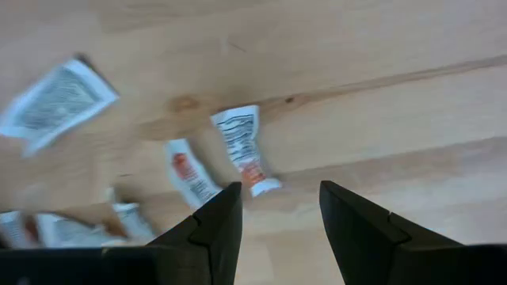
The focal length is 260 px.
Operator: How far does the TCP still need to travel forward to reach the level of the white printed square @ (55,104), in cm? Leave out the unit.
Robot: 3.5
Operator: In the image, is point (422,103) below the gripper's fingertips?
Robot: no
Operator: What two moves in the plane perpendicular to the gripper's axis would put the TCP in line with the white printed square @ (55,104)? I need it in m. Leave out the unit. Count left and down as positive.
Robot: 0.115, -0.030
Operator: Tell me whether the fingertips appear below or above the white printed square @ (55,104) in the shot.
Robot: below
